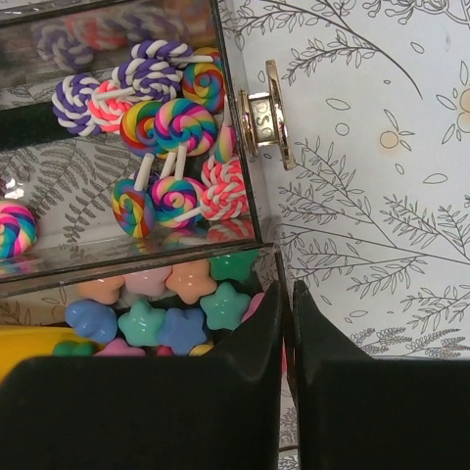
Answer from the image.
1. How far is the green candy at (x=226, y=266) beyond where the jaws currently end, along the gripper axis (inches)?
Along where the gripper points, the separation between its tips and the green candy at (x=226, y=266) is 0.6 in.
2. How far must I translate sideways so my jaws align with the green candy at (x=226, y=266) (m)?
Taken left-right from the claw, the green candy at (x=226, y=266) is located 0.027 m left.
